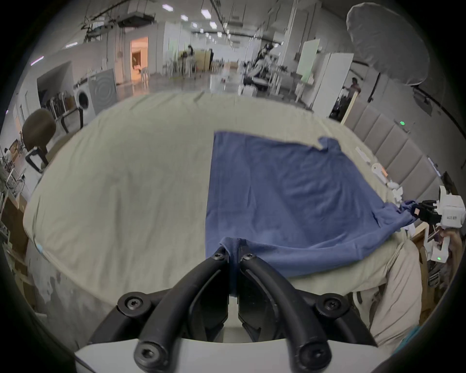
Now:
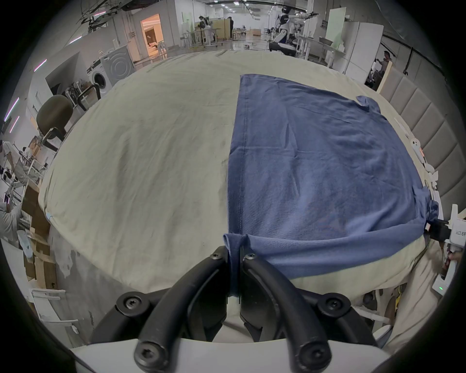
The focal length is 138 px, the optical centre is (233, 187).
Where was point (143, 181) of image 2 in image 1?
[140, 236]
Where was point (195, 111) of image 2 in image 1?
[176, 173]
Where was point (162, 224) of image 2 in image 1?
[160, 270]
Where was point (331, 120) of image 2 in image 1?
[288, 174]
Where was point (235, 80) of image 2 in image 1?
[210, 137]
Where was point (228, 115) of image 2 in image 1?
[203, 179]
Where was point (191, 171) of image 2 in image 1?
[178, 230]
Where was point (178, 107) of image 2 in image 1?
[161, 166]
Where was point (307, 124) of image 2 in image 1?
[267, 183]
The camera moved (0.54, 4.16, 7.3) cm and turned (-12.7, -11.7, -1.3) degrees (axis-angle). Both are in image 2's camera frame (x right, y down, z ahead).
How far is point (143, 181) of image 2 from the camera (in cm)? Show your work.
Match in image 1: (140, 236)
Lens distortion: too large to triangulate
Depth by eye ≈ 16.6 cm
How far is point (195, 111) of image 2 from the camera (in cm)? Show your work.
Match in image 1: (176, 173)
Lens distortion: too large to triangulate
Depth by eye ≈ 23.2 cm
